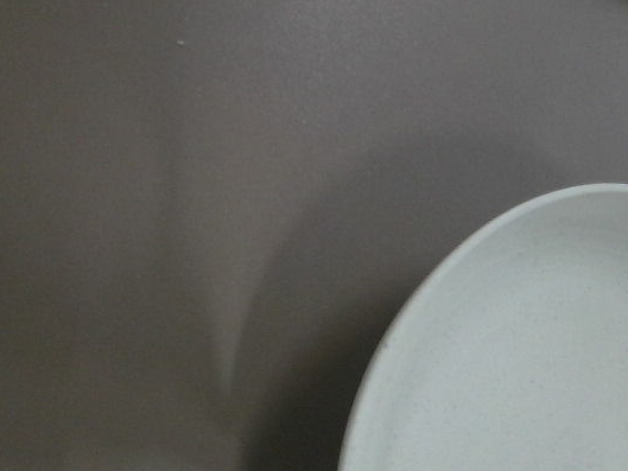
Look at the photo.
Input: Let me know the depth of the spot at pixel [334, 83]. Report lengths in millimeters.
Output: around 199 mm
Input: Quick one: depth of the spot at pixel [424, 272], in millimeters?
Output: around 208 mm
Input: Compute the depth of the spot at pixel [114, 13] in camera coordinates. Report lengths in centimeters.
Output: around 17.0 cm
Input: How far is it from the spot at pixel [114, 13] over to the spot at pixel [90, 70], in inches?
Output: around 0.8 in
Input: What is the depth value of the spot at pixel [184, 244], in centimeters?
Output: around 17.4 cm
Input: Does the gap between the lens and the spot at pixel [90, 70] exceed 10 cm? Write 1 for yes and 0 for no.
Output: 1
